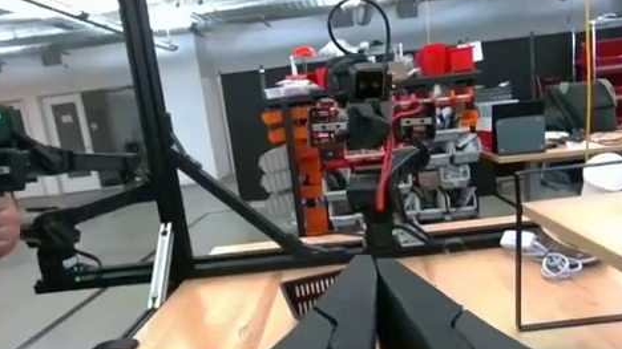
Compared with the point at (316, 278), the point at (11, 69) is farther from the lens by 13 ft.
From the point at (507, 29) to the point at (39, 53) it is 16 ft.
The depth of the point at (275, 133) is 9 ft.
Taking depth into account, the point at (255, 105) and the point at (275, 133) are 4 ft apart.
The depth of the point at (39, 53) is 15 ft.
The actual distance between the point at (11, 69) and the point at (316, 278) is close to 17 ft.
